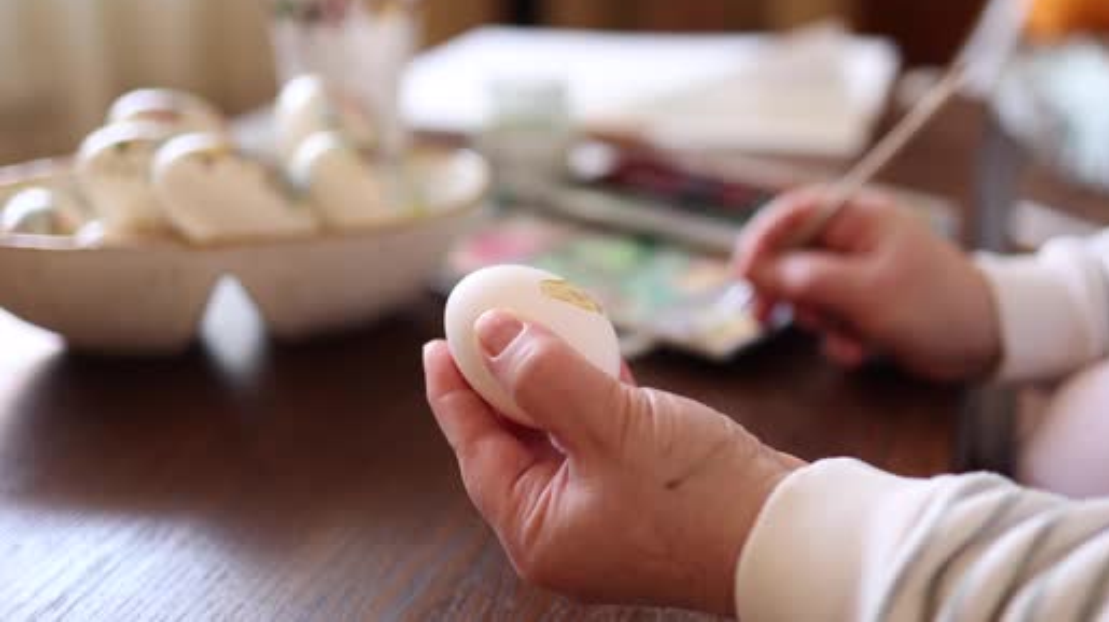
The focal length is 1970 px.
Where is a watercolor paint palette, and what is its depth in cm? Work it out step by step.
Location: (623, 280)
Edge pixels: (476, 229), (765, 328)
Size in pixels = √((765 − 476)² + (328 − 229)²) = 305 px
Real size ≈ 13.7 cm
Depth = focal length × real size ÷ size in pixels = 1970 × 13.7 ÷ 305 = 88.5 cm
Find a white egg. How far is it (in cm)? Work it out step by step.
Location: (526, 306)
Edge pixels: (446, 321), (612, 326)
Size in pixels = √((612 − 446)² + (326 − 321)²) = 166 px
Real size ≈ 5.5 cm
Depth = focal length × real size ÷ size in pixels = 1970 × 5.5 ÷ 166 = 65.3 cm
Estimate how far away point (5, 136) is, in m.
1.79
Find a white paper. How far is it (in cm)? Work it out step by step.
Location: (672, 85)
Edge pixels: (405, 76), (888, 93)
Size in pixels = √((888 − 405)² + (93 − 76)²) = 483 px
Real size ≈ 33.2 cm
Depth = focal length × real size ÷ size in pixels = 1970 × 33.2 ÷ 483 = 135.4 cm
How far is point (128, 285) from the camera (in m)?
0.76
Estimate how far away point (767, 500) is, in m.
0.62
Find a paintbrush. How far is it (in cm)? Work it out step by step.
Location: (877, 158)
Edge pixels: (789, 248), (963, 65)
Size in pixels = √((963 − 789)² + (248 − 65)²) = 253 px
Real size ≈ 10.6 cm
Depth = focal length × real size ÷ size in pixels = 1970 × 10.6 ÷ 253 = 82.5 cm
